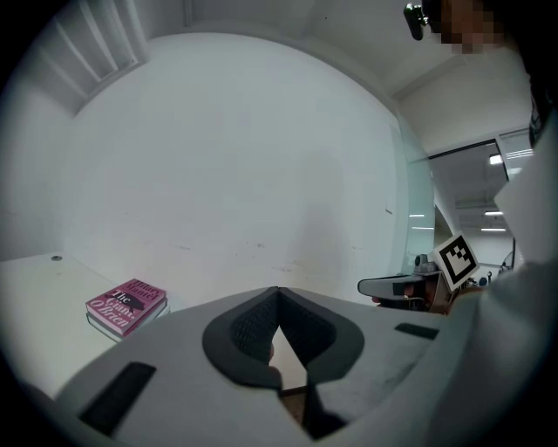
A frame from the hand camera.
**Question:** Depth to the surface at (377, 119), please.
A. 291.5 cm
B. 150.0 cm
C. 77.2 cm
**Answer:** C. 77.2 cm

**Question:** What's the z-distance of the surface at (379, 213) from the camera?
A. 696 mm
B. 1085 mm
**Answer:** A. 696 mm

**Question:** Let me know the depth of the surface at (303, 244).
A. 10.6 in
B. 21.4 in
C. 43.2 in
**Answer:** B. 21.4 in

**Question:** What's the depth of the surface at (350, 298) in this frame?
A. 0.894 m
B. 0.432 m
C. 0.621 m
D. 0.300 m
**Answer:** C. 0.621 m

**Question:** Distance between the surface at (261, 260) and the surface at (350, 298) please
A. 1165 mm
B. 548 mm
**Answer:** B. 548 mm

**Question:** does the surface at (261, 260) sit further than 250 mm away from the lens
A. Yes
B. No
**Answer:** A. Yes

